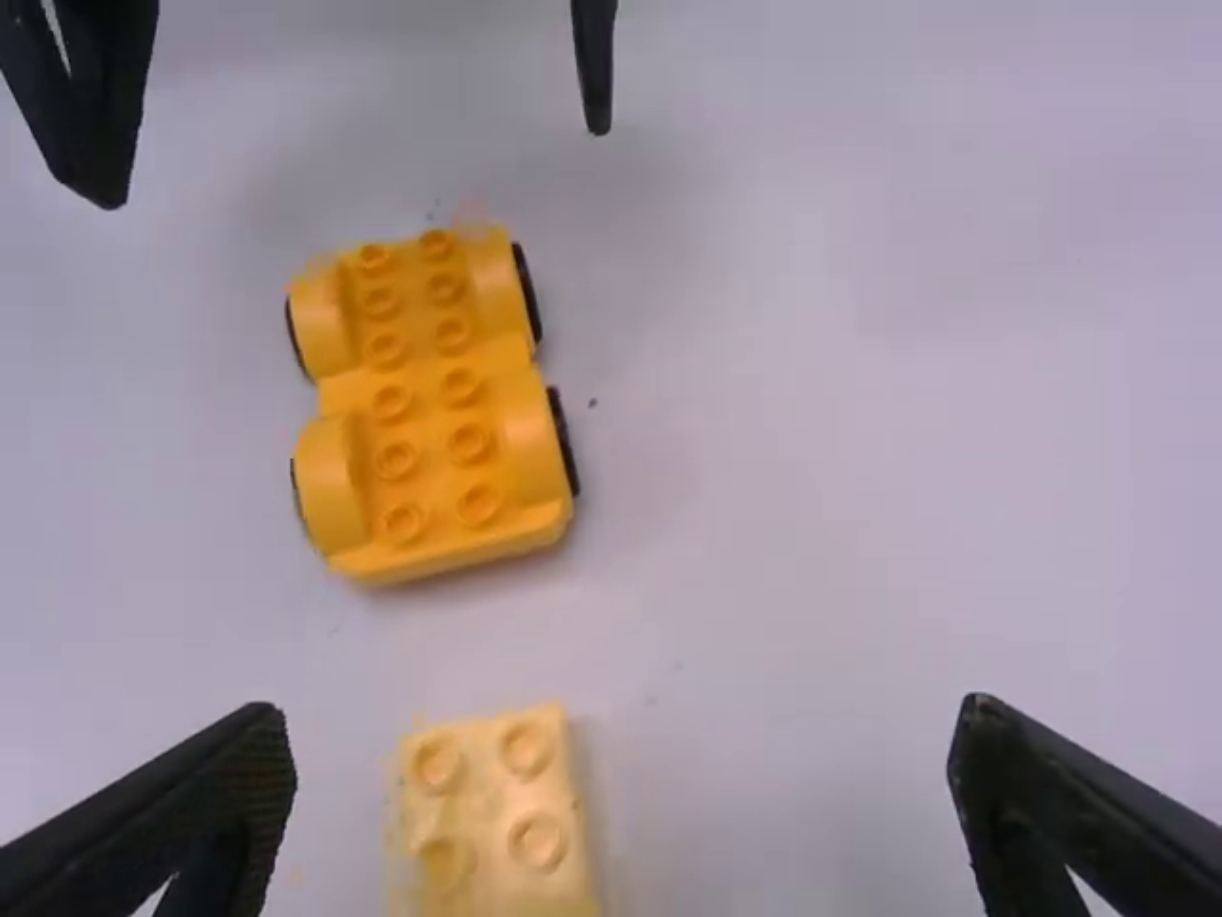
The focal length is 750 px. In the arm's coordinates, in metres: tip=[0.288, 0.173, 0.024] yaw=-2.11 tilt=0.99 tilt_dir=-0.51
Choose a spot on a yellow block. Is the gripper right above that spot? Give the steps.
Yellow block: pixel (499, 824)
Spot straight below the gripper: (633, 806)
Offset right in the picture ≈ -0.024 m
Offset up in the picture ≈ -0.005 m
Picture right, in the arm's axes = (cos(yaw), sin(yaw)) = (cos(-2.11), sin(-2.11)) = (-0.513, -0.858)
Picture up, in the arm's axes = (-sin(yaw), cos(yaw)) = (0.858, -0.513)
Move = offset right * picture right + offset up * picture up = -0.024 * (-0.513, -0.858) + (-0.005) * (0.858, -0.513) = (0.008, 0.023) m
New position = tip + move = (0.288, 0.173) + (0.008, 0.023) = (0.296, 0.196) m
Length of the move = sqrt(0.008^2 + 0.023^2) = 0.024 m
Lined up (within 0.02 m)? 0.024 >= 0.02, so no
